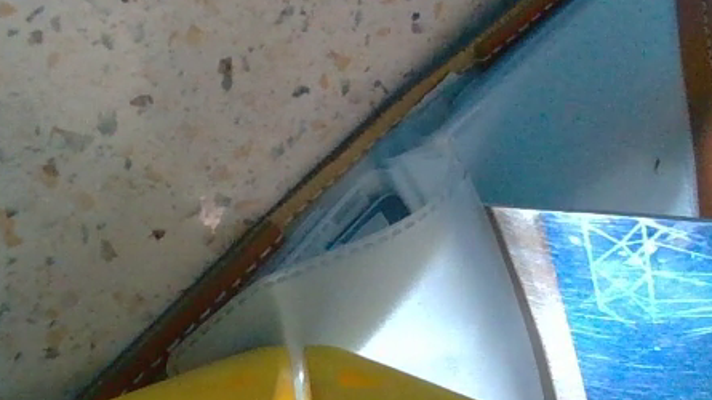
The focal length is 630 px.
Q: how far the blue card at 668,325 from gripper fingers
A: 5.8 cm
